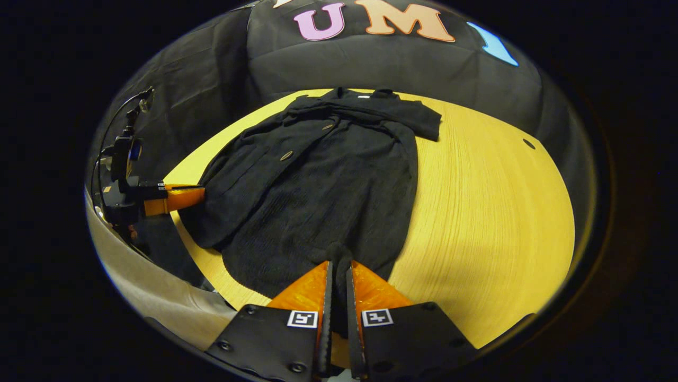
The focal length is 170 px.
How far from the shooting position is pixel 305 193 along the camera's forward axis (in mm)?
207

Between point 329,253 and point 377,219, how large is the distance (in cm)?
6.8

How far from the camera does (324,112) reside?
12.25 inches

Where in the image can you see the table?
[487, 212]

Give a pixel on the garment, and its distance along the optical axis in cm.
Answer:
(317, 180), 21.7 cm

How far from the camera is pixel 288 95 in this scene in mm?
631

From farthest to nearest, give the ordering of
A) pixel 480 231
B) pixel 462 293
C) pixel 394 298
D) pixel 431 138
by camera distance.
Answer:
1. pixel 431 138
2. pixel 480 231
3. pixel 462 293
4. pixel 394 298

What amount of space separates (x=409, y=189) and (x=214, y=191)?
0.282 metres

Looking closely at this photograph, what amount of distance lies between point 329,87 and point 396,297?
2.863 feet

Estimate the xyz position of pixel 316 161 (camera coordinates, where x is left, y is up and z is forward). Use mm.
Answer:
(25, 75, 241)

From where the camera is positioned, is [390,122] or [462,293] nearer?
[462,293]

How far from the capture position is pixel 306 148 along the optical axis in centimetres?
25.2

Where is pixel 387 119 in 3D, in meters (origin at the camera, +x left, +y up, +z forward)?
(-0.098, 0.184, 0.273)

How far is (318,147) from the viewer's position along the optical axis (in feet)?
0.853

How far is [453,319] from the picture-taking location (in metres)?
0.099

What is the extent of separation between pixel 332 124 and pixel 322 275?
29.3 cm

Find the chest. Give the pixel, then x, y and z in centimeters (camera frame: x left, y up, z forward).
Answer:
[371,114], at (-7.0, 19.5, 27.8)

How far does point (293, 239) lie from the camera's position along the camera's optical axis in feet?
0.556

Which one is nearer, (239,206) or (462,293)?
(462,293)

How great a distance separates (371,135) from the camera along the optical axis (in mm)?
273
